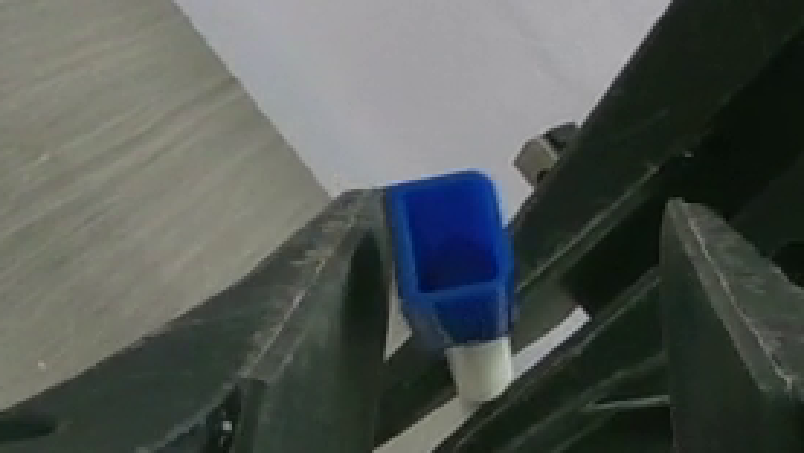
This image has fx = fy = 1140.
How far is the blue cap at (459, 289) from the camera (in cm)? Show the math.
Physical size: about 1.2 cm
Endpoints: (401, 298), (513, 282)
Size in pixels = sqrt((513 - 401)^2 + (298 - 282)^2) = 113 px
Depth = focal length * physical size / size in pixels = 1140 * 1.2 / 113 = 12.1 cm
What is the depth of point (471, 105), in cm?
68.6
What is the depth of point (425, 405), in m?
0.192
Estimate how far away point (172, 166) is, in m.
0.534
